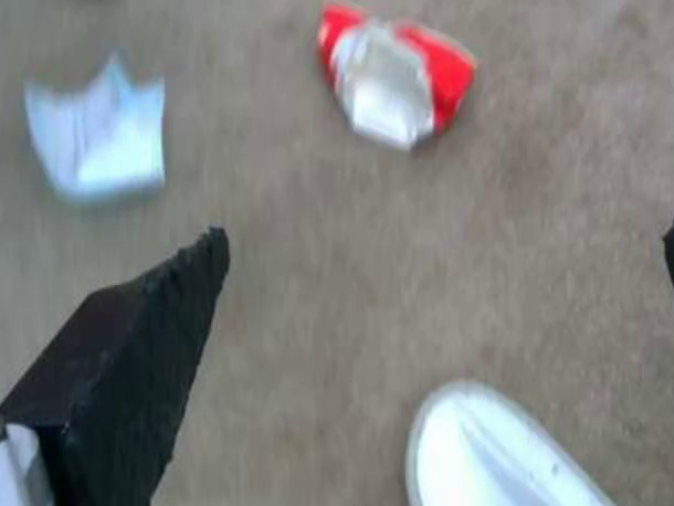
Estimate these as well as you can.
Tell me how far it is between the spot at (x=9, y=214) and the spot at (x=323, y=499). In cm, please. Answer in JSON. Answer: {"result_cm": 36.0}
Checking: how far is the spot at (x=7, y=177) from my camera right now in cm? Answer in JSON. Answer: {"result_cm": 56.2}
please estimate depth for the spot at (x=9, y=214)
In cm, please. Answer in JSON. Answer: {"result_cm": 54.5}
The spot at (x=59, y=208) and the spot at (x=323, y=499): which of them is farther from the lens? Answer in JSON. Answer: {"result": "spot at (x=59, y=208)"}
What's the camera depth reading for the spot at (x=250, y=424) in cm? Answer in JSON. Answer: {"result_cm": 45.2}
What distance is there between the spot at (x=82, y=242) and the spot at (x=250, y=424) in cm? Answer in JSON. Answer: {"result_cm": 21.1}
